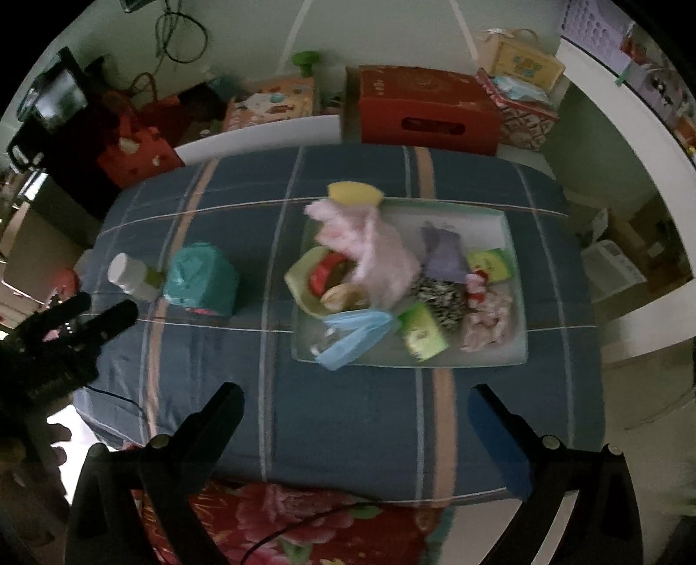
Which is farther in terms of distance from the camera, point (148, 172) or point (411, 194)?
point (148, 172)

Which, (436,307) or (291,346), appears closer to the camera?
(436,307)

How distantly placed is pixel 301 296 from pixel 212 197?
11.95 inches

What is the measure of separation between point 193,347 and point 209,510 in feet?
0.767

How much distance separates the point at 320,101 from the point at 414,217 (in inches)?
16.88

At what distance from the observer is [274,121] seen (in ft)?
1.441

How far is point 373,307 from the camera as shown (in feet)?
1.031

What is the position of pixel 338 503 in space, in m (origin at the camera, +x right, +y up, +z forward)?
(-0.016, -0.231, 0.251)

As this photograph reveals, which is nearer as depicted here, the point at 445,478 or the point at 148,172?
the point at 445,478

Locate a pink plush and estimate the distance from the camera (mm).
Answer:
[369, 247], 287 mm

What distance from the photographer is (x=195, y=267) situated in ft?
0.931

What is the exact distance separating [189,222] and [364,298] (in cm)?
36.5

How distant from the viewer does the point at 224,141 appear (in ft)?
1.524

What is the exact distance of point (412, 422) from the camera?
29.3cm

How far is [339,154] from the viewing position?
0.438 m

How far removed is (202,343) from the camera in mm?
339

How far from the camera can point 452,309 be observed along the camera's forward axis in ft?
0.978

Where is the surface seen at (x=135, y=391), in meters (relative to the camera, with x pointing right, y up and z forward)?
(-0.358, -0.140, 0.319)
